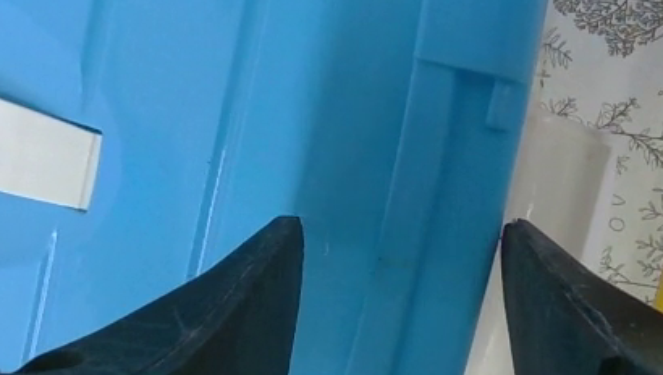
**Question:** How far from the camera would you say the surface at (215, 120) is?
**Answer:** 16 centimeters

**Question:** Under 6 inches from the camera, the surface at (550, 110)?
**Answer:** no

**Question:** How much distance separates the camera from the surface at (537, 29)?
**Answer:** 13 centimeters

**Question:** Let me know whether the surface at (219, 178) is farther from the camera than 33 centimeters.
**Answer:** no

